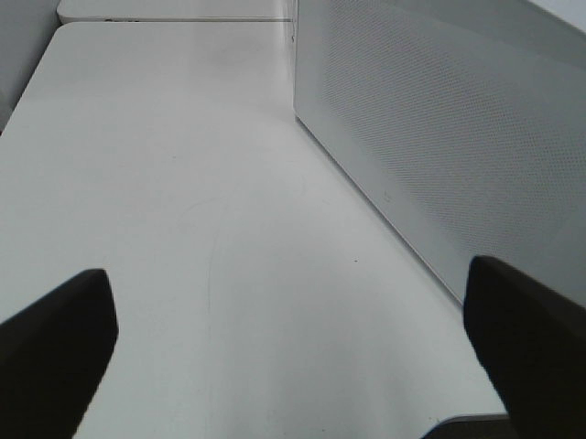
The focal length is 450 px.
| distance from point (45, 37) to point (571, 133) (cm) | 68.1 |
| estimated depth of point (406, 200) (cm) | 39.4 |
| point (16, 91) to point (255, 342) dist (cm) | 45.7 |
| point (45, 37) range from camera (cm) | 65.5 |
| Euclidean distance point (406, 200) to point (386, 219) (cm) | 5.6 |
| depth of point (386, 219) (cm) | 44.7 |
